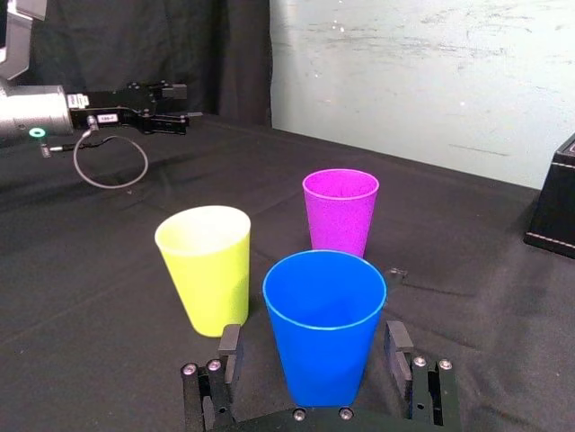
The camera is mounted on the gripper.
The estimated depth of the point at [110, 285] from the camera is 0.319 m.
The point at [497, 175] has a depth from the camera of 0.721 m.
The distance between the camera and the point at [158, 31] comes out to 0.821 m.
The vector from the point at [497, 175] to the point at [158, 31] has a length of 0.819 m.
